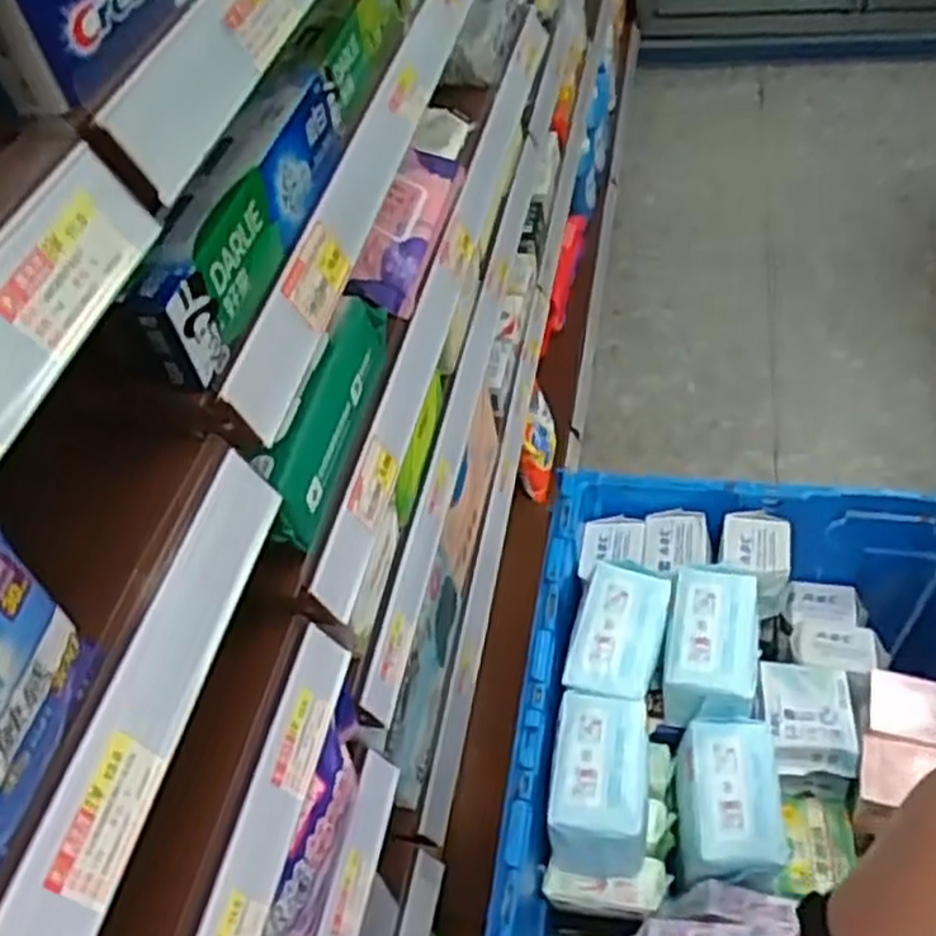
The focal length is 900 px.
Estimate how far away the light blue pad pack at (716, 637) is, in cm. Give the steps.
Endpoints: (693, 567), (684, 727)
Actual span ≈ 13.9 cm
Apparent span = sqrt((693 - 684)^2 + (727 - 567)^2) = 160 px
Depth = focal length * actual span / apparent span = 900 * 13.9 / 160 = 78.2 cm
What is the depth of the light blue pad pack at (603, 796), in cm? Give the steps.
Endpoints: (602, 696), (594, 877)
Actual span ≈ 14.6 cm
Apparent span = sqrt((602 - 594)^2 + (877 - 696)^2) = 181 px
Depth = focal length * actual span / apparent span = 900 * 14.6 / 181 = 72.6 cm
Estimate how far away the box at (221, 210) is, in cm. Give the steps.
Endpoints: (320, 71), (161, 364)
Actual span ≈ 19.4 cm
Apparent span = sqrt((320 - 161)^2 + (364 - 71)^2) = 333 px
Depth = focal length * actual span / apparent span = 900 * 19.4 / 333 = 52.4 cm
